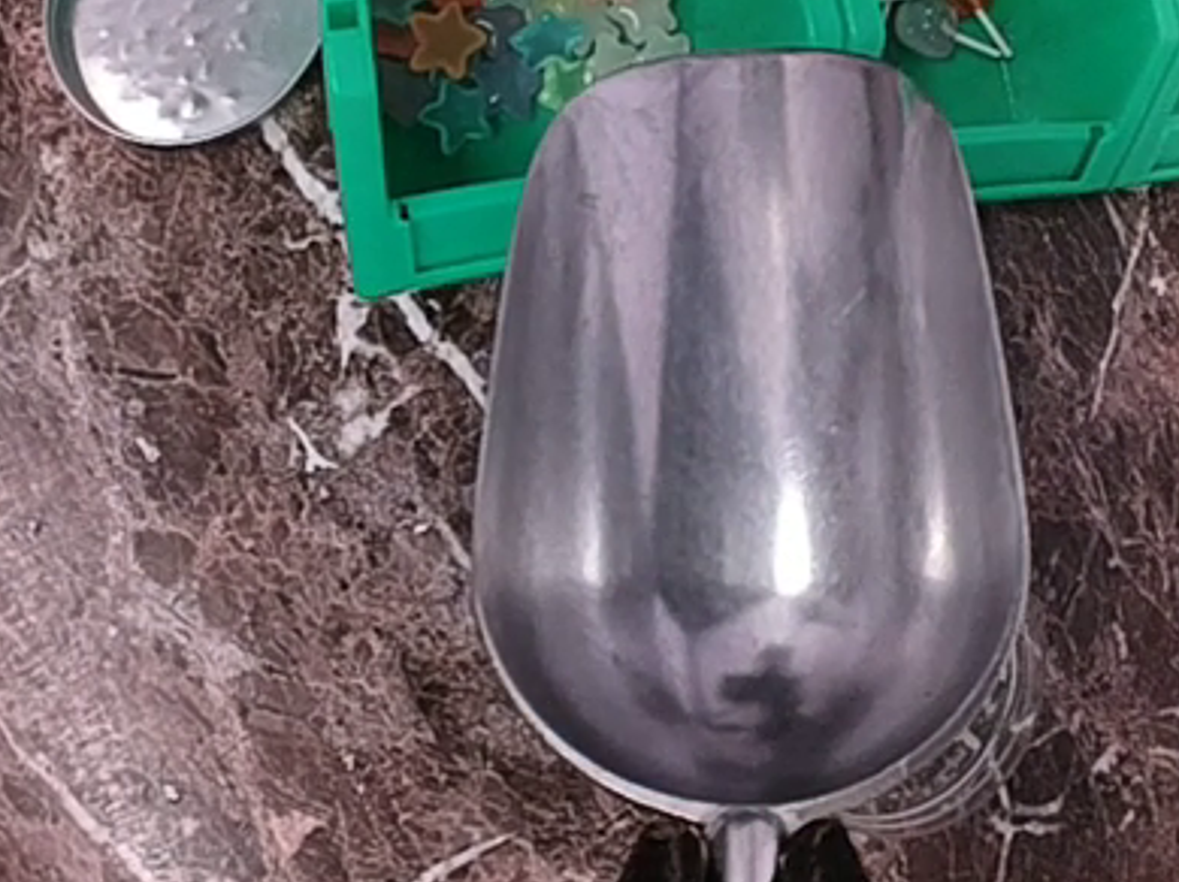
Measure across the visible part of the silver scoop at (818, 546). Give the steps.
Real span ≈ 5.6 cm
Endpoints: (476, 546), (1026, 546)
Span in the image = 1026 - 476 = 550 px
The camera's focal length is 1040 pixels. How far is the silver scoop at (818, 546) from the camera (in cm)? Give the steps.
Distance = focal length · real span / span in the image = 1040 · 5.6 / 550 = 10.6 cm
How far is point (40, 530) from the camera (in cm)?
23.3
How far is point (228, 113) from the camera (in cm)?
26.1
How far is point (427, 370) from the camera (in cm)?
27.8
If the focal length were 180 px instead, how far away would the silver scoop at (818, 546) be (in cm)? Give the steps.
Distance = focal length · real span / span in the image = 180 · 5.6 / 550 = 1.8 cm
